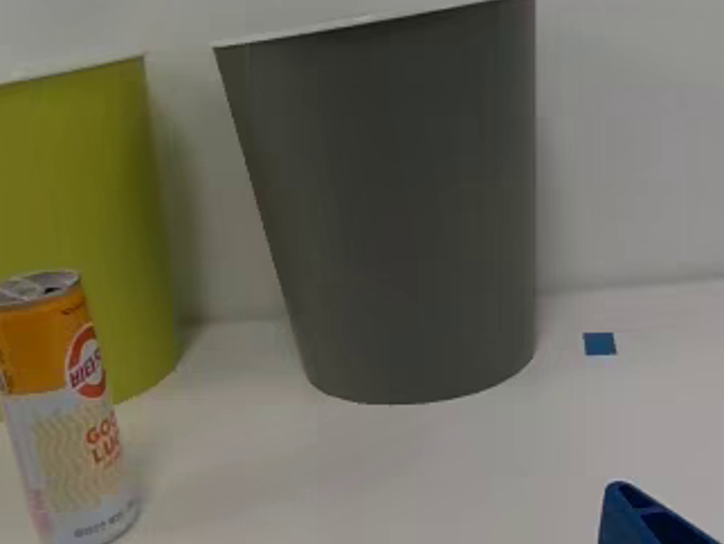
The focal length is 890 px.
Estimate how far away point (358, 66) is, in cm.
46.0
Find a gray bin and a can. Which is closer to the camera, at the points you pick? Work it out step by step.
Gray bin: at (399, 198), depth ≈ 48.9 cm
Can: at (43, 347), depth ≈ 40.8 cm
Compare the depths: 40.8 < 48.9
Answer: can
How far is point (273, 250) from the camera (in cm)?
56.4
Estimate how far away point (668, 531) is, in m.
0.147
